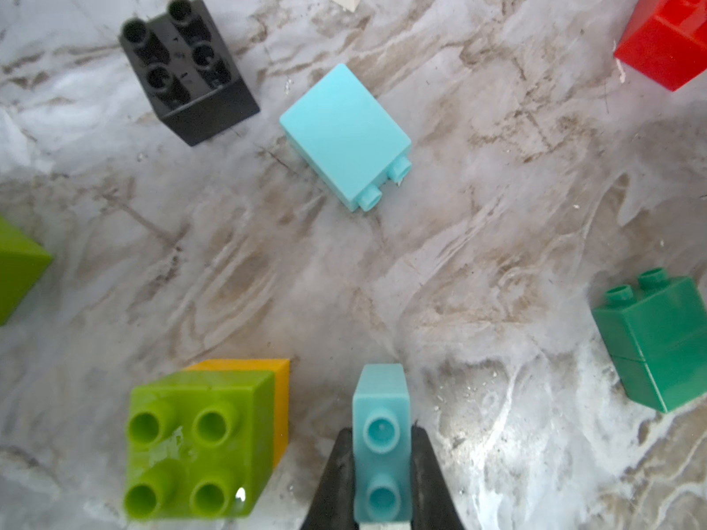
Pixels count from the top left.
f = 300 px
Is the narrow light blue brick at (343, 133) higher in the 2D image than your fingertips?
Yes.

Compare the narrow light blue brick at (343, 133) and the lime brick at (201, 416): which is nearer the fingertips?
The lime brick.

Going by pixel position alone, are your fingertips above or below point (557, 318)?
Below.

